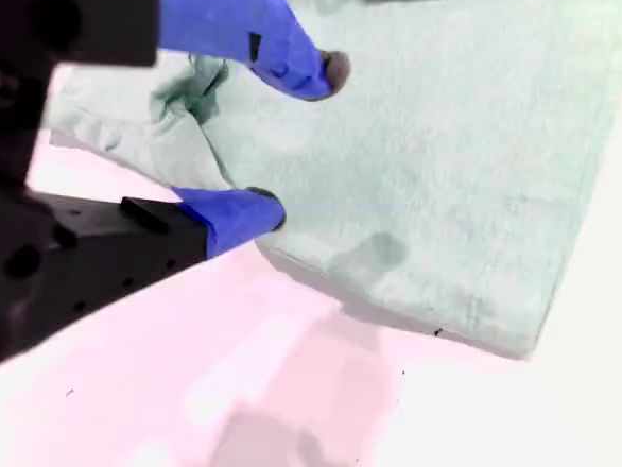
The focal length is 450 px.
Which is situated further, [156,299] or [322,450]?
[156,299]

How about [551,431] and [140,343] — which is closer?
[551,431]

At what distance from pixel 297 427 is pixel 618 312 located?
0.11m

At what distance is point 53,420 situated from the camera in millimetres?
228

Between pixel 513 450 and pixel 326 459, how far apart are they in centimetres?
5.9

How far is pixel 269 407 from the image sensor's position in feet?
0.55

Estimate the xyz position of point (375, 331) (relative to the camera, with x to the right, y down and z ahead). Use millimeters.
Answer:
(22, 38, 158)

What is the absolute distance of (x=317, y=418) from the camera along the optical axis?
158mm

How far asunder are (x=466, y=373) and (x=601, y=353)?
36 millimetres

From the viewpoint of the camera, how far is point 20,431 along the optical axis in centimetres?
23.8

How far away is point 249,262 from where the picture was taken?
0.20 m

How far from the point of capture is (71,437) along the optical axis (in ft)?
0.71

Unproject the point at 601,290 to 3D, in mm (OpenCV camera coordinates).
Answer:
(82, 18, 129)

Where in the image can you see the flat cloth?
(441, 174)

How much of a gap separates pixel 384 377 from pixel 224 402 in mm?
67

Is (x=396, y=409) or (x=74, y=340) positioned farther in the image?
(x=74, y=340)

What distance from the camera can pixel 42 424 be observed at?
231mm

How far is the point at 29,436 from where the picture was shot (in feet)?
0.76
